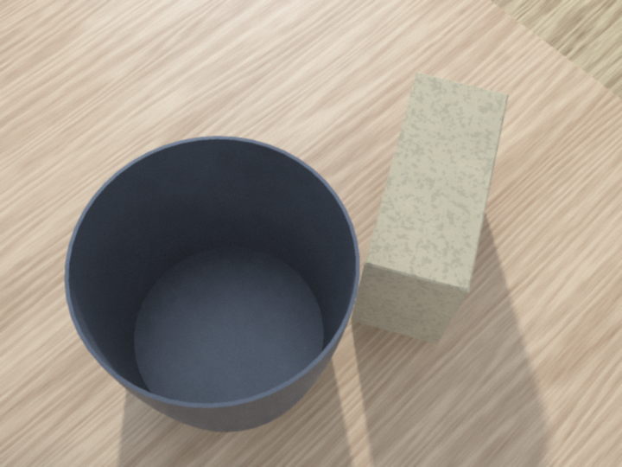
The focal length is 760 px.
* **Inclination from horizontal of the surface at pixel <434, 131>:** 0°
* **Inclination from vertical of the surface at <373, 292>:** 0°
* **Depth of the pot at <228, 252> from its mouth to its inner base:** 9.0cm
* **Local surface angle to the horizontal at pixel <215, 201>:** 84°
